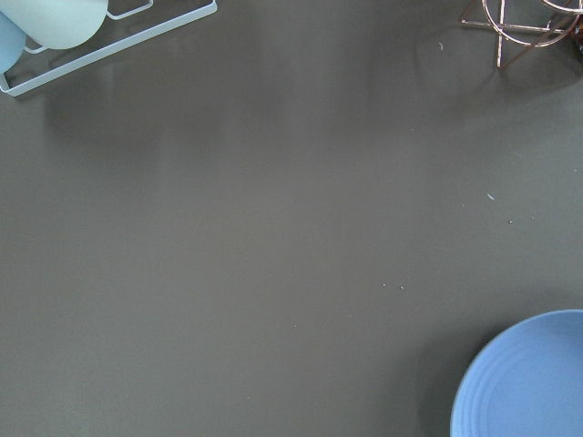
> The point at column 114, row 368 to the point at column 201, row 35, how far (mm)?
About 338 millimetres apart.
> how far away is the point at column 31, row 150 from the camera in this shot
In mm, please.
417 millimetres or so.
> What depth does the camera see the point at column 114, row 368 at (mm)?
Roughly 414 millimetres from the viewpoint.
> How far are the point at column 455, row 415 and the point at column 398, row 178 from each other (mm)?
That's roughly 228 millimetres.
> Tell me the distance between the camera and the point at column 530, row 279. In mm, please.
413 millimetres or so.
